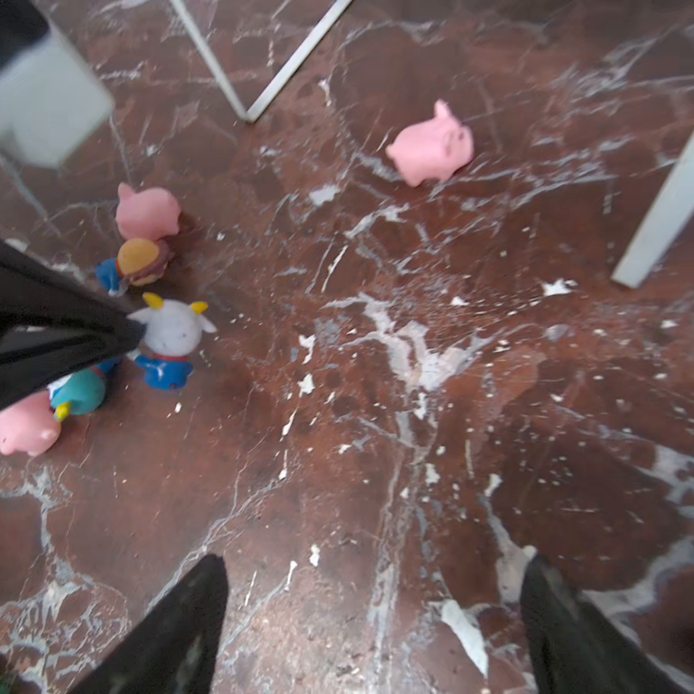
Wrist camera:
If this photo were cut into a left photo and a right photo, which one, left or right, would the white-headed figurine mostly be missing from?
right

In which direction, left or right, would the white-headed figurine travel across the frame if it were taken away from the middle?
left

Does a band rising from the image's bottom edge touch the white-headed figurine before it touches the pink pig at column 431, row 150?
yes

